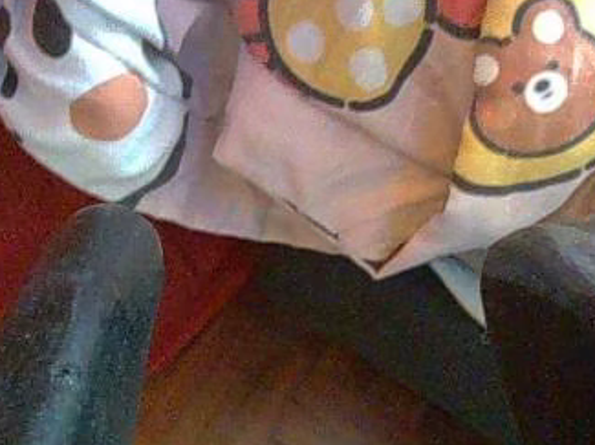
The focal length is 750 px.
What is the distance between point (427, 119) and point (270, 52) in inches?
2.42

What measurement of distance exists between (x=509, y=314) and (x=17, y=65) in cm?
19.9

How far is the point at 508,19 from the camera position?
0.226 meters

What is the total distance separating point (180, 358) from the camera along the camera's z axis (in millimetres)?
633

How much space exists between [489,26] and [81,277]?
0.185m

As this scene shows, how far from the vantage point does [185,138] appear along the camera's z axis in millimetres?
290

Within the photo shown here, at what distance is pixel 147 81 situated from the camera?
0.259m

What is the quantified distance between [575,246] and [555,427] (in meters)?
0.022

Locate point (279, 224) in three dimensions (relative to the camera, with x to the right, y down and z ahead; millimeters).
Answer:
(-9, 1, 319)

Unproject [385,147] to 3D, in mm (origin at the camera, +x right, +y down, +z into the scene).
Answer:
(30, -26, 257)

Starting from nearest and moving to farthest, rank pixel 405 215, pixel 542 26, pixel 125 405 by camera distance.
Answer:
pixel 125 405
pixel 542 26
pixel 405 215

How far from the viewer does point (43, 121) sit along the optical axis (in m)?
0.251

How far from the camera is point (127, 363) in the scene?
0.077m

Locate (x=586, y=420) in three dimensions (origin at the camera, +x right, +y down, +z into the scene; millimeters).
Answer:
(30, 20, 77)

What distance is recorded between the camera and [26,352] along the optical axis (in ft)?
0.213

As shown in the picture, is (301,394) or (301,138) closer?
(301,138)

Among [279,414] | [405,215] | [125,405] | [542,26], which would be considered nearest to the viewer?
[125,405]

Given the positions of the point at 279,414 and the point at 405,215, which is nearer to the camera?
the point at 405,215

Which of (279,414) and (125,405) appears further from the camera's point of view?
(279,414)

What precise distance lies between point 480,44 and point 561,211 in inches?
2.72

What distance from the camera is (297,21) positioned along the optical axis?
0.256 m

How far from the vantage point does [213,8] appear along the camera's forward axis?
0.272 metres

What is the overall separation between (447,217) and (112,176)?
4.89 inches
